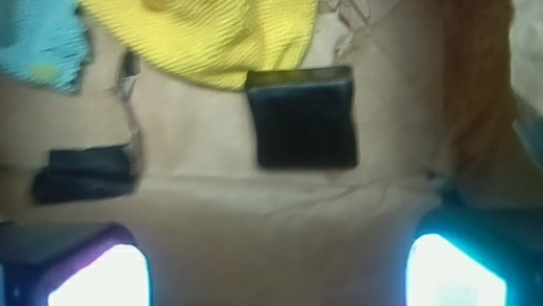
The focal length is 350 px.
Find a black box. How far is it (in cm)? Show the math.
Pixel: (302, 118)
Endpoints: (253, 121), (353, 116)
Size in the image = √((353 − 253)² + (121 − 116)²) = 100 px
Real size ≈ 4.2 cm
Depth = focal length × real size / size in the image = 350 × 4.2 / 100 = 14.7 cm
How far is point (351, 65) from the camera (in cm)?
16.8
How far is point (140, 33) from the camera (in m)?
0.15
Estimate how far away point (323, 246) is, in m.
0.17
